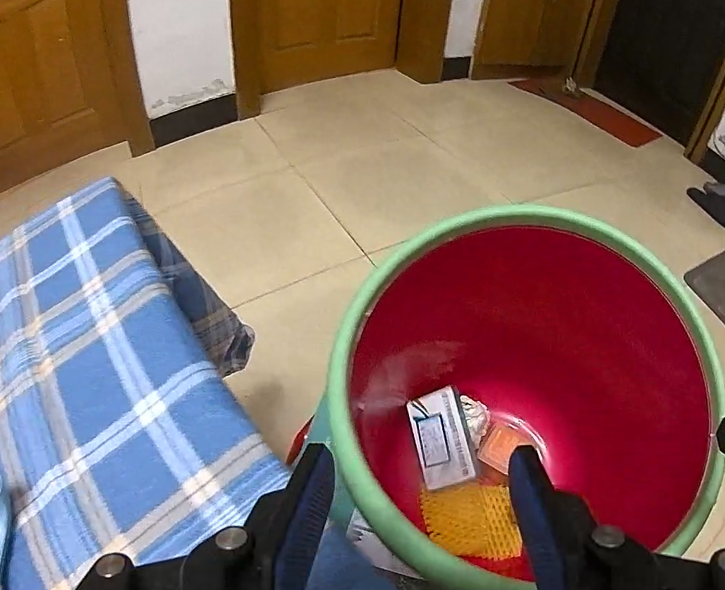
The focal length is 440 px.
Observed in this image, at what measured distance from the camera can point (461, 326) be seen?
36.0cm

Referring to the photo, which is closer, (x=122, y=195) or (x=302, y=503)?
(x=302, y=503)

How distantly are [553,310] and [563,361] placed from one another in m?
0.063

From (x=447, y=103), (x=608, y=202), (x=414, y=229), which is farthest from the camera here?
(x=447, y=103)

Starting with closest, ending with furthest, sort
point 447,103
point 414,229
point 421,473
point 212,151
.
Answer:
point 421,473
point 414,229
point 212,151
point 447,103

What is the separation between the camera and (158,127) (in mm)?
1469

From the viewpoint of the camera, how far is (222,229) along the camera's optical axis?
1160 mm

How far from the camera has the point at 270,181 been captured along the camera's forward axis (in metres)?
1.309

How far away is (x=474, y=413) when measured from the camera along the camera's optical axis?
1.332ft

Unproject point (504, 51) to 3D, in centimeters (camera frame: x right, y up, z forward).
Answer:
(69.5, 131.9, 196.3)

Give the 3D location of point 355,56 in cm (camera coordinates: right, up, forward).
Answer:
(-7.2, 118.9, 193.1)

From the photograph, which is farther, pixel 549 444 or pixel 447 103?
pixel 447 103

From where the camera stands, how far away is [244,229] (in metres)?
1.154

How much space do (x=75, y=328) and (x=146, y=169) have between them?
1447 millimetres

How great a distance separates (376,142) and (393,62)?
91.5cm

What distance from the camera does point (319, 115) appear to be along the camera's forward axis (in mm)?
1644

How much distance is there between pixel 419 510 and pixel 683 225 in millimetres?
1487

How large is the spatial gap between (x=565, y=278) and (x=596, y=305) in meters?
0.034

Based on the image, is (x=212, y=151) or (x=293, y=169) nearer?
(x=293, y=169)

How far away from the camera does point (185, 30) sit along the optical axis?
1.264m

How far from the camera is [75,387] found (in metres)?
0.182

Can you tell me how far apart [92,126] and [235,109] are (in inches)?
25.21

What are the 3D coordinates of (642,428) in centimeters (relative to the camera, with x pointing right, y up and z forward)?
(21.8, -10.1, 27.7)
